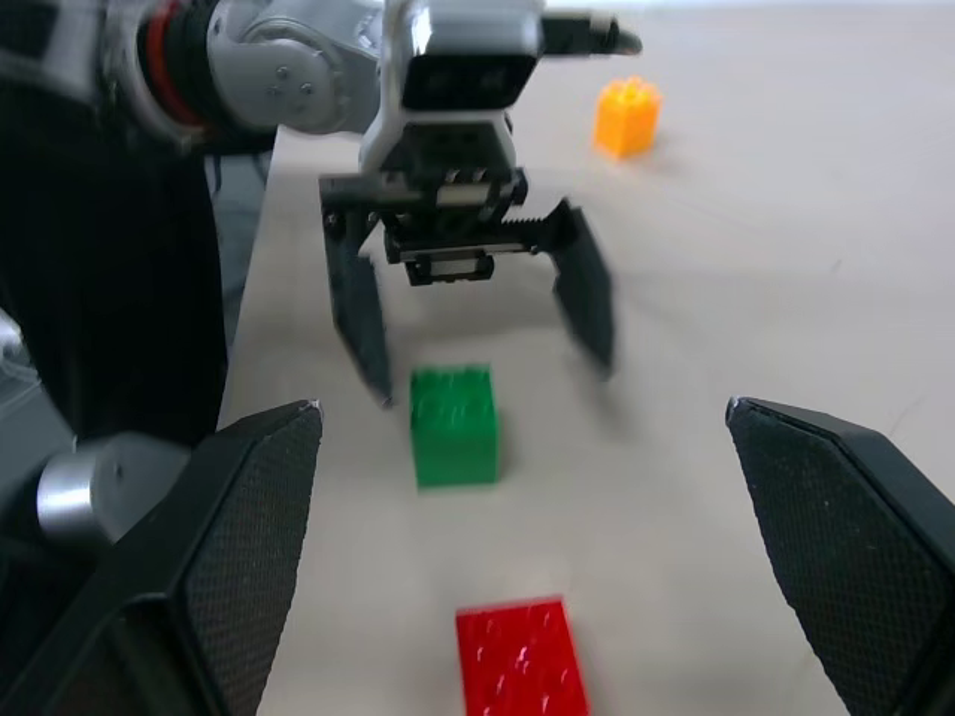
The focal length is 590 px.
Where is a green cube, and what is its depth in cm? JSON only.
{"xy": [452, 402], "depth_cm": 20.4}
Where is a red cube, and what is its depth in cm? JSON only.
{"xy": [518, 660], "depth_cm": 14.8}
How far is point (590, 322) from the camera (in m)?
0.230
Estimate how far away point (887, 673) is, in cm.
6.5
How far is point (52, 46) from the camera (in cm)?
25.3
